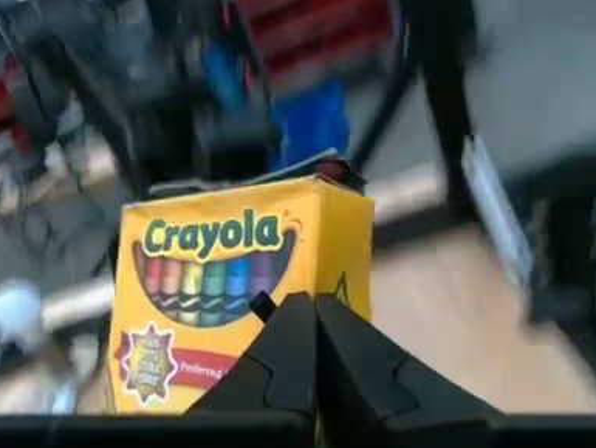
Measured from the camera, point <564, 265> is 64.5 centimeters away.
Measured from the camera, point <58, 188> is 178.7 centimeters away.
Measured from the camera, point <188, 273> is 12.4 centimeters away.
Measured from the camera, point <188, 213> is 12.8 centimeters away.
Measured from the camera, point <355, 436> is 7.1 centimeters away.
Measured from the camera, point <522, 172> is 66.0 centimeters away.
